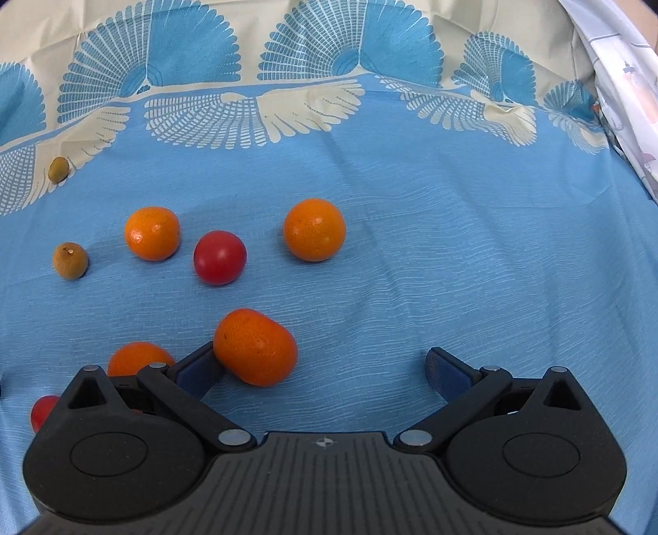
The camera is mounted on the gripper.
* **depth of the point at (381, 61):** 34.2 centimeters
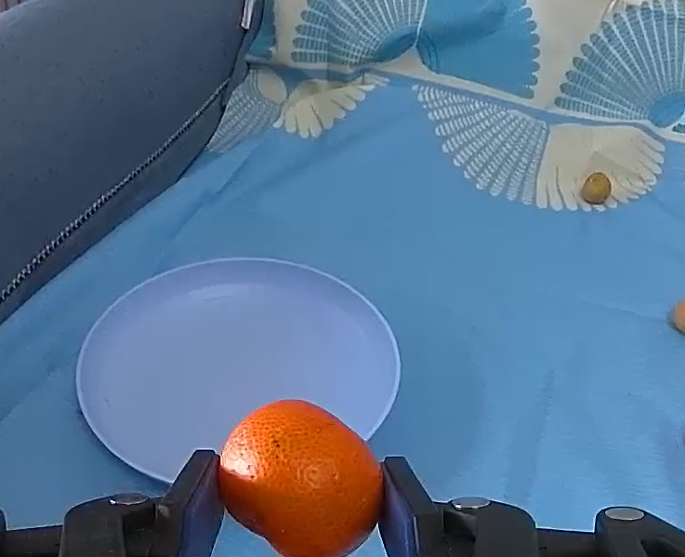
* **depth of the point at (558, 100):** 66.5 centimeters
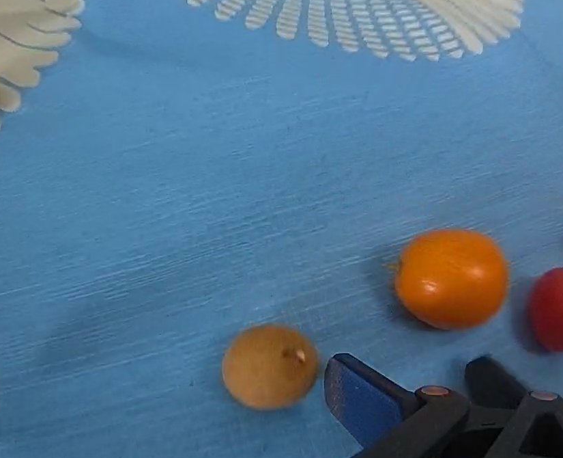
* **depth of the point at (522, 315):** 17.4 centimeters
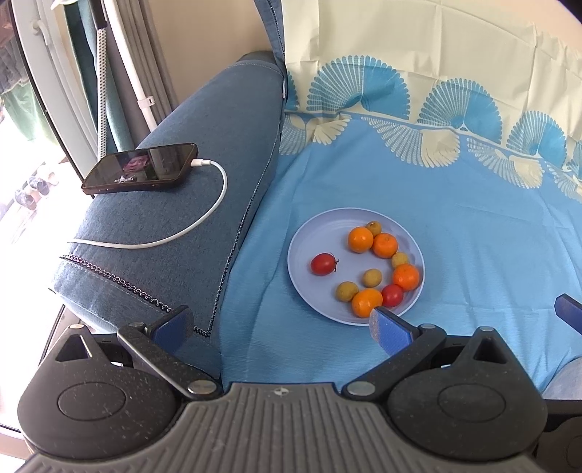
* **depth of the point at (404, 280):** 32.3 centimeters
